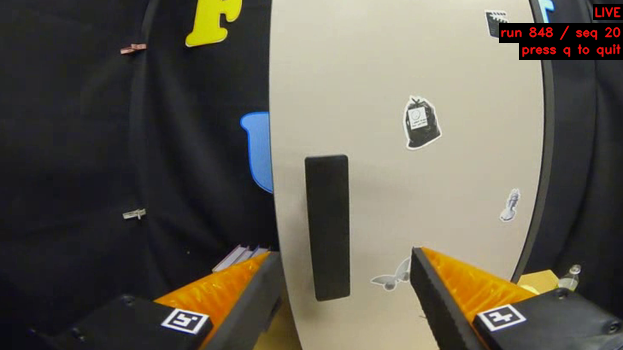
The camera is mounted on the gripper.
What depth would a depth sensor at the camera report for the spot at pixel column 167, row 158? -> 97.4 cm, roughly.
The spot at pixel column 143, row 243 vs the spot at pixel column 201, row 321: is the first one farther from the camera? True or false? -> True
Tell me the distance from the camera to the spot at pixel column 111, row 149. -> Its depth is about 86.8 cm.
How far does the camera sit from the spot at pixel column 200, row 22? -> 83.0 cm from the camera.
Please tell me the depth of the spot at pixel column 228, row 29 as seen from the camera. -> 82.2 cm or so.
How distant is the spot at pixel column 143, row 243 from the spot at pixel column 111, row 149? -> About 44.2 cm.
